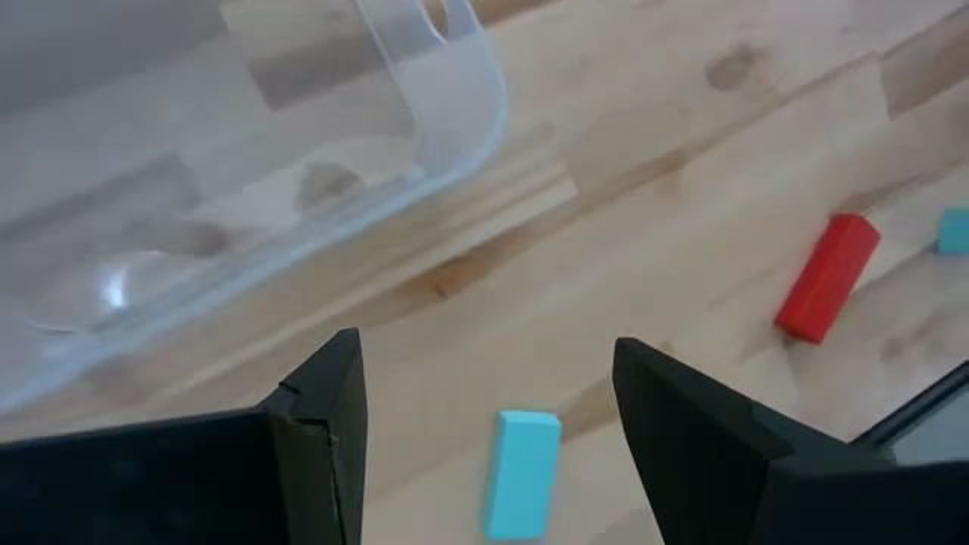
Across, is the red block @ (x=825, y=279) bigger than 40 millimetres? True or false?
Answer: false
What is the true 3D distance from the red block @ (x=825, y=279) to the teal block @ (x=521, y=473) in millimetres?
Answer: I get 201 millimetres.
what length is the red block @ (x=825, y=279)
Use millimetres.
Answer: My estimate is 78 millimetres.
Camera distance of the red block @ (x=825, y=279) in millimetres?
Answer: The red block @ (x=825, y=279) sits about 273 millimetres away.
